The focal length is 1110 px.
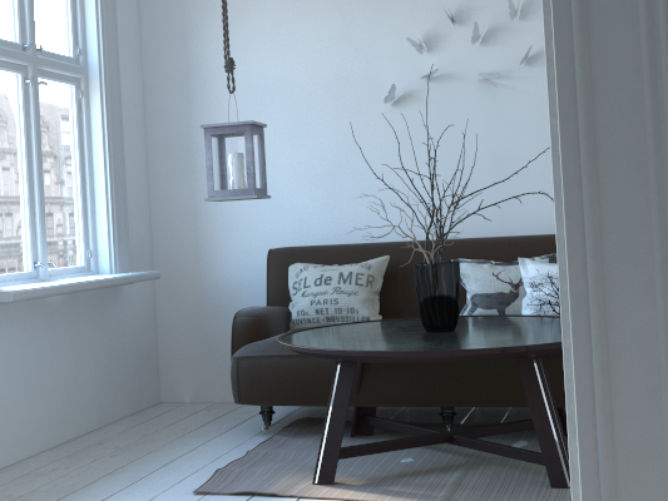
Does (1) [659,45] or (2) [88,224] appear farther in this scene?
(2) [88,224]

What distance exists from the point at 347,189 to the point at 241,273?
2.44 feet

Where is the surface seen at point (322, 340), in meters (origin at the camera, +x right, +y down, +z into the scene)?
(-0.05, 0.35, 4.32)

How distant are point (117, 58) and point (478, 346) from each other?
8.96 ft

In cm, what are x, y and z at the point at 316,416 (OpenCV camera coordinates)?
(-9, 82, 551)

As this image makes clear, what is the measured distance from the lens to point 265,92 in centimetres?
593

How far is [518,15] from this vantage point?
555cm

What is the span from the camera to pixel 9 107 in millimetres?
4874

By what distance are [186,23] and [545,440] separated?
321cm

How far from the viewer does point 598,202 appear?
1602 millimetres

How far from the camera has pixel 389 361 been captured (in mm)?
3885

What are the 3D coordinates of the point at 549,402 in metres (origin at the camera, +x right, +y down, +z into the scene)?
(0.74, 0.53, 3.98)

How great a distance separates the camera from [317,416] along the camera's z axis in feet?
18.1

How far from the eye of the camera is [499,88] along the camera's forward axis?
5.62 meters

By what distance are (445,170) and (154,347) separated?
186cm

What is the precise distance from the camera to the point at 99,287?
5.01 meters

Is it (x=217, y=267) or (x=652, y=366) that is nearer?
(x=652, y=366)

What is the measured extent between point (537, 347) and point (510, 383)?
88 centimetres

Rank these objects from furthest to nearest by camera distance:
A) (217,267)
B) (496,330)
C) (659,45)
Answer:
(217,267) → (496,330) → (659,45)

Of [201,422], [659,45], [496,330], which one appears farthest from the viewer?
[201,422]

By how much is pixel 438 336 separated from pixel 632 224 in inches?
106

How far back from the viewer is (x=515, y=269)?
5.17 meters

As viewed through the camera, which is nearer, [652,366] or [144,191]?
[652,366]
